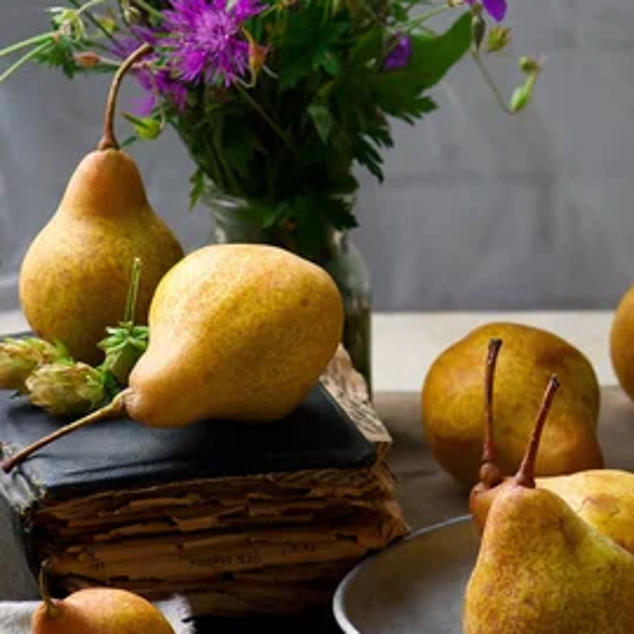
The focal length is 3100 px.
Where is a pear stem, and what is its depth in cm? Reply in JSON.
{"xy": [489, 440], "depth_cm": 105.2}
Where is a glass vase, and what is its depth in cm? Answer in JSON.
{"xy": [322, 254], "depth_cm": 126.4}
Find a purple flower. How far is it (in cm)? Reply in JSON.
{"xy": [207, 31], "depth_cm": 117.0}
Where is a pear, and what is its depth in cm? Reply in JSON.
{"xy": [557, 602], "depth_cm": 99.6}
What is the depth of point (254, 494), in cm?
109.5
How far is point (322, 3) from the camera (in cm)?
121.5
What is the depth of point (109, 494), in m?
1.08
